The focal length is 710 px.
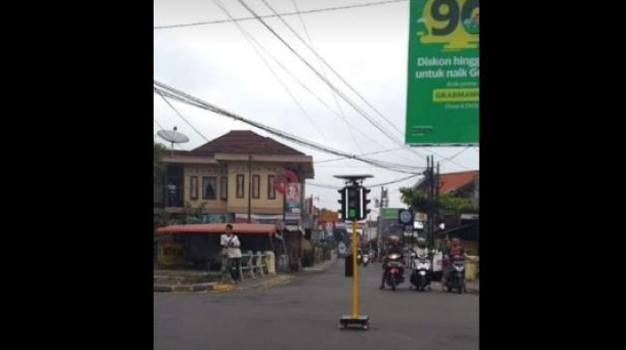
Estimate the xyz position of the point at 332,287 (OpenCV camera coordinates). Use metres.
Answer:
(0.42, 2.40, 15.11)

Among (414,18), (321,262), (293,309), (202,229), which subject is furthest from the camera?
(321,262)

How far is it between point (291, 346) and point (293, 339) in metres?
0.44

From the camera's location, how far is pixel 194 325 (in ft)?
26.8

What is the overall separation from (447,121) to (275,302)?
4942 millimetres

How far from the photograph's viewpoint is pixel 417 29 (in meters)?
7.19

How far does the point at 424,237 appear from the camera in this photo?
88.5 ft

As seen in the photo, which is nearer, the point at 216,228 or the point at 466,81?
the point at 466,81

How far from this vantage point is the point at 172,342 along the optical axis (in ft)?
22.8

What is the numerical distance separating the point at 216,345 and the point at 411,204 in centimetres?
2042

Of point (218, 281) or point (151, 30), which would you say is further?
point (218, 281)

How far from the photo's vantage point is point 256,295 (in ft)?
41.5

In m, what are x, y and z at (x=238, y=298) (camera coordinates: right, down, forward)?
(-1.26, 2.09, 11.94)

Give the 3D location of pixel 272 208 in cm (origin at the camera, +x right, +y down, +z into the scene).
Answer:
(-132, 107, 2274)

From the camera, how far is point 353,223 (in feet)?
29.1

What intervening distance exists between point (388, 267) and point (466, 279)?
9.81 feet

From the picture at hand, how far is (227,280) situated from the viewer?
47.6 feet

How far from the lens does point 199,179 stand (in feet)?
68.0

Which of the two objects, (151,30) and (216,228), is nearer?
(151,30)

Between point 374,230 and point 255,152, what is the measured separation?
27.1m

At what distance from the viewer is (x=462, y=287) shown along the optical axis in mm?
14029

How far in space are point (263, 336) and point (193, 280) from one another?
7.58 meters

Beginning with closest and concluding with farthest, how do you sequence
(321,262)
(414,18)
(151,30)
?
(151,30) < (414,18) < (321,262)
